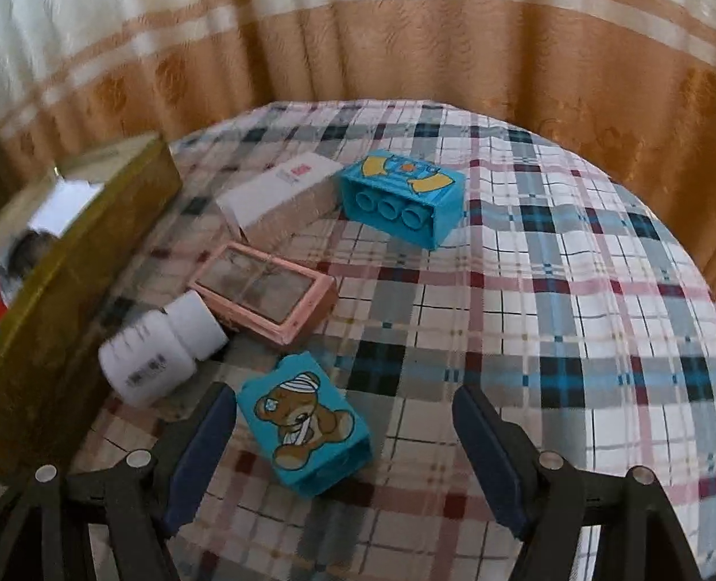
Compute the depth difference, the pink case at (264, 292) minus the blue bear block at (308, 424). Write numbers in words.
fifty-eight millimetres

depth check: the white carton at (282, 194) vs the round table at (598, 300), which is farther
the white carton

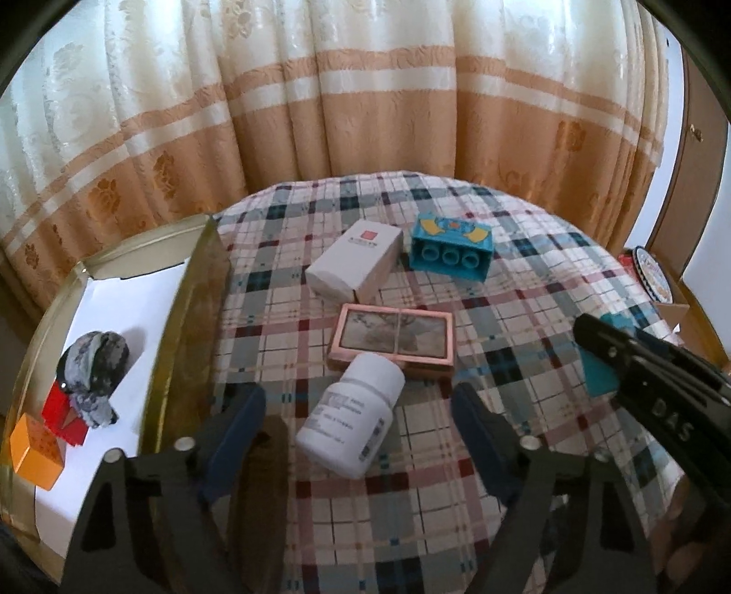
Compute the depth difference, the surface at (493, 301) minus the surface at (387, 465). Write numbers in words.
sixty-six millimetres

depth check: the gold tray at (182, 329) vs the surface at (128, 283), which is farther
the surface at (128, 283)

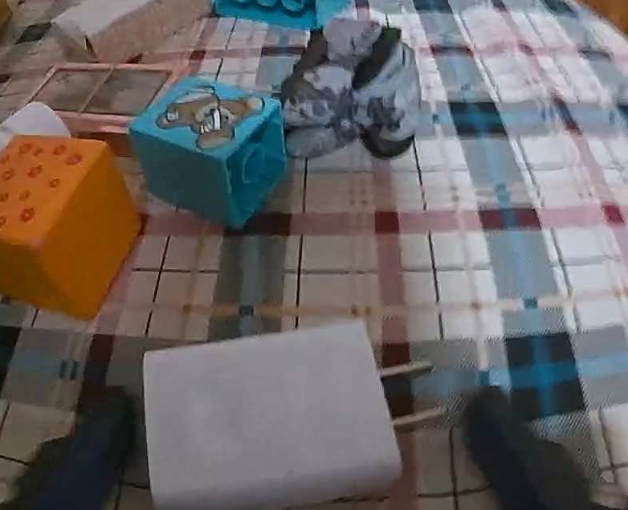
Compute the depth difference, the pink-framed tile at (110, 91) minus the table at (576, 267). Write numbers in words.
forty millimetres

depth check: the grey toy at (359, 91) vs the blue bear block at (206, 155), which is farther
the grey toy

